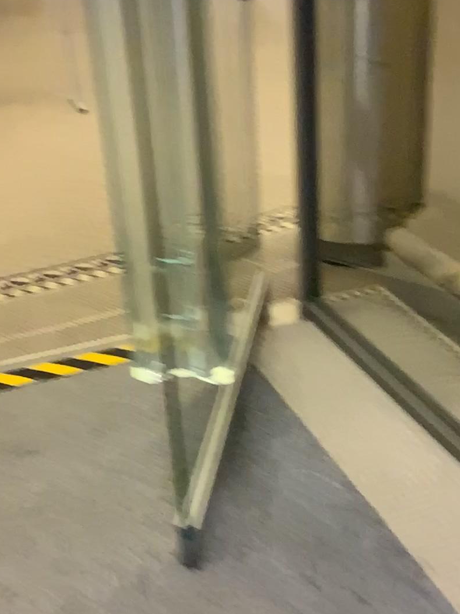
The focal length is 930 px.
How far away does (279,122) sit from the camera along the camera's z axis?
3048mm

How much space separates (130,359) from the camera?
9.05ft

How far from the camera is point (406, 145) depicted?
9.70 ft

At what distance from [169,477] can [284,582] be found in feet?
1.50

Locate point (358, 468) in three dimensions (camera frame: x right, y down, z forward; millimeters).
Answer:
(305, 386, 2208)

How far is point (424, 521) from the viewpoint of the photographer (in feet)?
6.62

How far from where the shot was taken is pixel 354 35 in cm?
300

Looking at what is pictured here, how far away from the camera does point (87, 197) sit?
4172 mm

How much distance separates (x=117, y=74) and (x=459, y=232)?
4.76ft

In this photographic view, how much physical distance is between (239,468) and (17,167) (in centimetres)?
292

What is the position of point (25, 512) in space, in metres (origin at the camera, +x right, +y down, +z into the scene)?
(-0.48, 0.48, 2.14)

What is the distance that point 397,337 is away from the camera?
9.19 feet

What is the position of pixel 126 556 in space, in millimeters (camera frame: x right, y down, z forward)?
(-222, 536, 1976)

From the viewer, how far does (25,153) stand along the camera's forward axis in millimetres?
4910

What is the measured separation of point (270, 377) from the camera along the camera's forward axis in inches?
104
